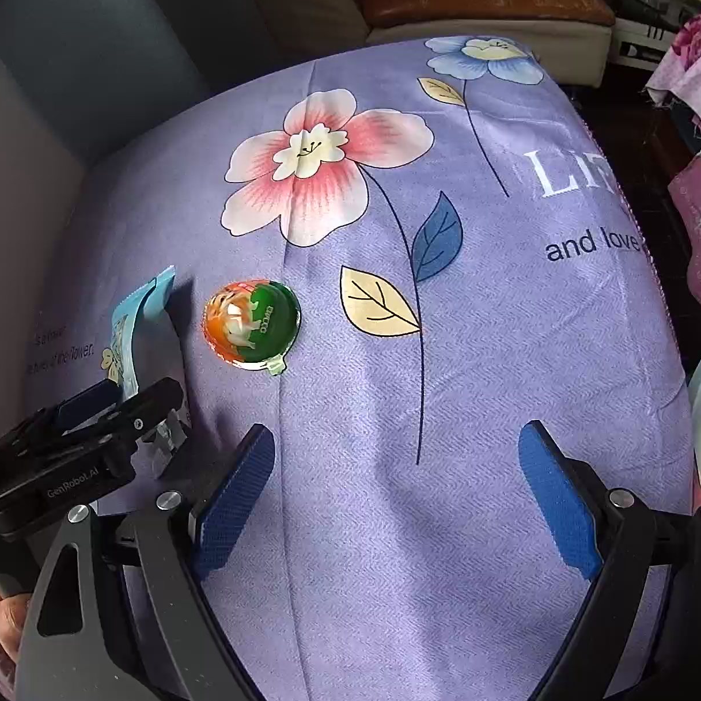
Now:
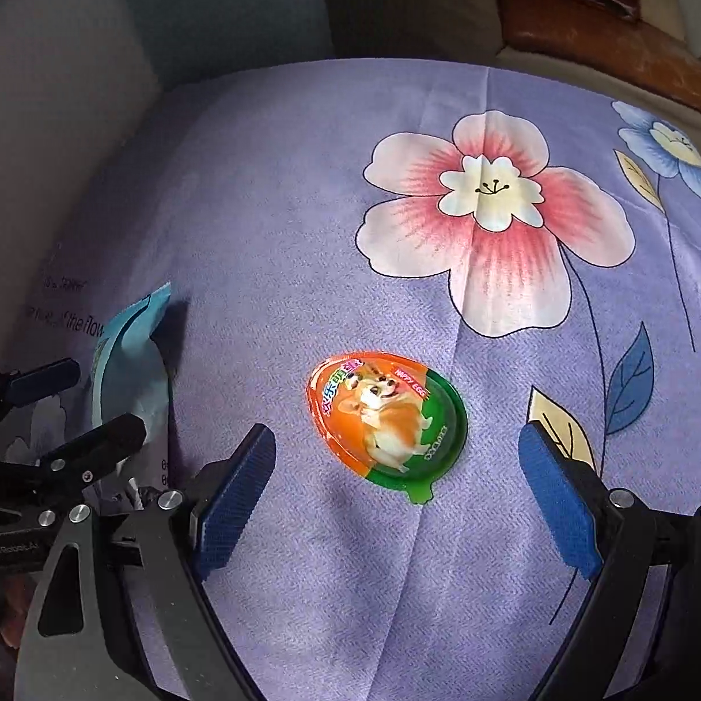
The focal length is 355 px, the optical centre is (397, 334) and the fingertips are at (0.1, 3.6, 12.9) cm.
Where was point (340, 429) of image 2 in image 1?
[213, 332]
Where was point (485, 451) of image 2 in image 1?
[315, 321]
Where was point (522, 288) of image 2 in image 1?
[328, 205]
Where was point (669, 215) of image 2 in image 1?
[471, 105]
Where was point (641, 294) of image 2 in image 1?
[441, 172]
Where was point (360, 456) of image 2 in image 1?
[228, 346]
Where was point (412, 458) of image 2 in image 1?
[252, 333]
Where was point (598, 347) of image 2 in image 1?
[397, 222]
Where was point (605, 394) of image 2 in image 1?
[409, 253]
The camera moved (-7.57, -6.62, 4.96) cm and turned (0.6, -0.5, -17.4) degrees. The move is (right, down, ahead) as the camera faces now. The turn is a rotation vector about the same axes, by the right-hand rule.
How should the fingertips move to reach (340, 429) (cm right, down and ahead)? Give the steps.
In image 1: (213, 332)
Lens distortion: too large to triangulate
Depth ≈ 13.1 cm
Right of the camera ≈ -2.2 cm
Down from the camera ≈ 3.7 cm
From the fingertips = (right, down, depth) - fingertips = (-2.2, 3.7, 13.1) - (0.1, 3.6, 12.9) = (-2.3, 0.1, 0.2) cm
Would the fingertips close on that exact spot? maybe
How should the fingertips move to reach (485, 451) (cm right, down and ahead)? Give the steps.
In image 1: (315, 321)
Lens distortion: small
Without the rotation = (315, 321) rotated by (-0.6, 0.5, 17.4) degrees = (325, 301)
Shift in x = 325 - 485 = -160 px
Pixels from centre = 325 - 397 = -72 px
Depth = (focal length × move right - pixels from centre × move ahead) / shift = (355 × (-7.57) - (-72) × 4.96) / (-160) = (-2687.35 - (-357.12)) / (-160) = -2330.23 / (-160) = 14.6 cm
Right of the camera ≈ 3.9 cm
Down from the camera ≈ 5.1 cm
From the fingertips = (right, down, depth) - fingertips = (3.9, 5.1, 14.6) - (0.1, 3.6, 12.9) = (3.8, 1.5, 1.7) cm
Would the fingertips close on that exact spot? no
